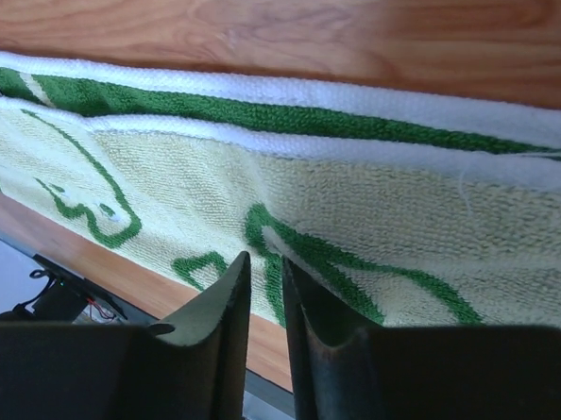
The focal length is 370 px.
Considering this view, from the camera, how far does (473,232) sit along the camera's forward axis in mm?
82

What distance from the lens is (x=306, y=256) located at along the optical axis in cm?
12.5

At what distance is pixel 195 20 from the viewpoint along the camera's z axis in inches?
3.28

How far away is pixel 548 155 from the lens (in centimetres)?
6.5

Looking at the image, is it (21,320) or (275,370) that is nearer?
(275,370)

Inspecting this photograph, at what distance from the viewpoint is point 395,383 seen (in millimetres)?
33

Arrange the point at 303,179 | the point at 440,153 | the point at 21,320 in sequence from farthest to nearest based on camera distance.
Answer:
the point at 21,320 > the point at 303,179 > the point at 440,153

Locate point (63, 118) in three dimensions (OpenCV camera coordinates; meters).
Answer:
(-0.087, -0.037, 0.142)

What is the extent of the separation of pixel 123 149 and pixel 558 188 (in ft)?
0.43

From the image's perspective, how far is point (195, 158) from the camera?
0.12 metres

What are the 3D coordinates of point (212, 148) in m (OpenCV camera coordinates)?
(-0.020, -0.018, 0.108)

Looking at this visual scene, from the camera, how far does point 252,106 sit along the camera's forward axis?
91 millimetres

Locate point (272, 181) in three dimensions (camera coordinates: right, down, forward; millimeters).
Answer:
(-2, -8, 104)

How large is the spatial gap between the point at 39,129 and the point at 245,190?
0.381ft

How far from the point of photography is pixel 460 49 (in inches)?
2.40

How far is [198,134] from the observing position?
0.349ft

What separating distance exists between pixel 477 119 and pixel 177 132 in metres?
0.08

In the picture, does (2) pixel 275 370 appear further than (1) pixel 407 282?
Yes

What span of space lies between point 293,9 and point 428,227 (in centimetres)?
5.7

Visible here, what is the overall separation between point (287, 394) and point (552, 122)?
1.291 ft

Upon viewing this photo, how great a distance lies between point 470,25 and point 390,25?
0.01 metres

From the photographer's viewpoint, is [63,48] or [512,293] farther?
[63,48]

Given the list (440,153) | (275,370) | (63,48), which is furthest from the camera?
(275,370)
